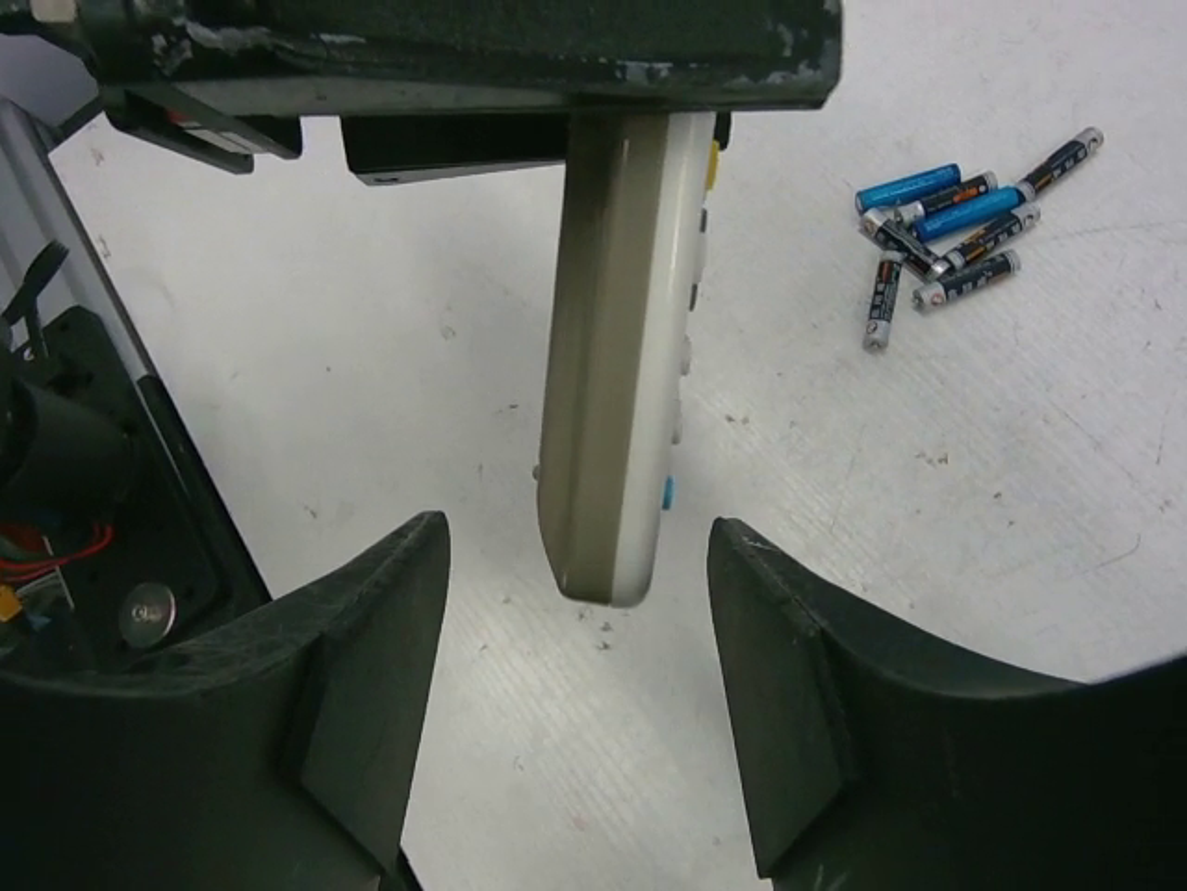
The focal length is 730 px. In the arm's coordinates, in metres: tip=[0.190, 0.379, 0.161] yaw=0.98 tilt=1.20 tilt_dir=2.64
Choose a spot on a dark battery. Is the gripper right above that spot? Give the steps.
Dark battery: at (883, 297)
Spot straight below the gripper: (575, 535)
Error right in the image ~ 0.096 m
Error up in the image ~ 0.123 m
Image right, in the arm's axes = (cos(yaw), sin(yaw)) = (cos(0.98), sin(0.98)) = (0.557, 0.830)
Image up, in the arm's axes = (-sin(yaw), cos(yaw)) = (-0.830, 0.557)
Move = error right * image right + error up * image up = 0.096 * (0.557, 0.830) + 0.123 * (-0.830, 0.557) = (-0.049, 0.148) m
New position = tip + move = (0.190, 0.379) + (-0.049, 0.148) = (0.141, 0.527) m
Distance to move = sqrt((-0.049)**2 + 0.148**2) = 0.156 m
Lined up (within 0.02 m)? 0.156 >= 0.02, so no
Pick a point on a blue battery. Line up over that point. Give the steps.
Blue battery: at (896, 193)
Spot straight below the gripper: (575, 535)
Error right in the image ~ 0.107 m
Error up in the image ~ 0.173 m
Image right, in the arm's axes = (cos(yaw), sin(yaw)) = (cos(0.98), sin(0.98)) = (0.557, 0.830)
Image up, in the arm's axes = (-sin(yaw), cos(yaw)) = (-0.830, 0.557)
Move = error right * image right + error up * image up = 0.107 * (0.557, 0.830) + 0.173 * (-0.830, 0.557) = (-0.084, 0.185) m
New position = tip + move = (0.190, 0.379) + (-0.084, 0.185) = (0.106, 0.564) m
Distance to move = sqrt((-0.084)**2 + 0.185**2) = 0.203 m
Lined up before moving (within 0.02 m)? 0.203 >= 0.02, so no
